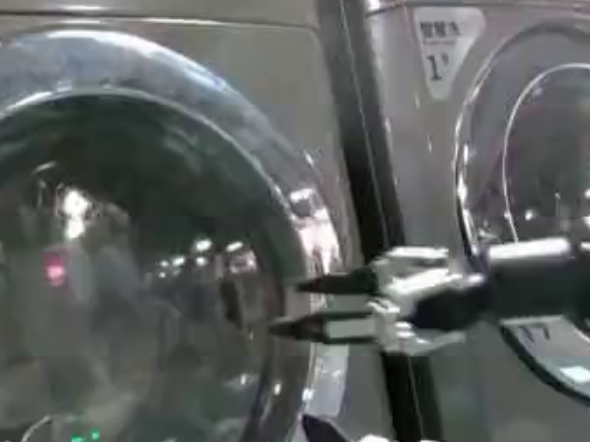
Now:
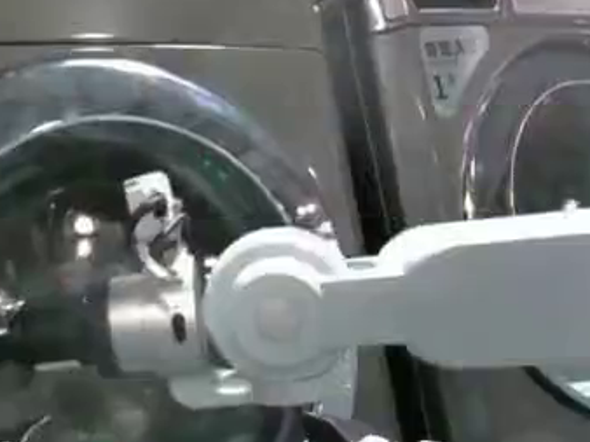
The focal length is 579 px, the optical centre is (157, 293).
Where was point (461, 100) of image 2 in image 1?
[455, 81]
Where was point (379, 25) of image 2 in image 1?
[375, 5]
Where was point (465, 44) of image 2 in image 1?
[460, 25]
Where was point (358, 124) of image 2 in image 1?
[352, 106]
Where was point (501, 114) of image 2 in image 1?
[495, 96]
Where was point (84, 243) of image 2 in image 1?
[76, 222]
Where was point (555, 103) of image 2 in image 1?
[548, 88]
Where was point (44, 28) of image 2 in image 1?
out of view
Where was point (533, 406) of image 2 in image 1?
[523, 389]
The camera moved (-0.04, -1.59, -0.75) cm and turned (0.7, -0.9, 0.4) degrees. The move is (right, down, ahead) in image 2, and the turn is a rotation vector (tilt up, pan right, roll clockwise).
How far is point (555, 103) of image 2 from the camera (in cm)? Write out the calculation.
Same point in image 1: (548, 88)
Lens distortion: too large to triangulate
Estimated depth: about 86.4 cm
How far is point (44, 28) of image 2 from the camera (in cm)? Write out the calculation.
Same point in image 1: out of view, so can't triangulate
Estimated depth: about 57.4 cm
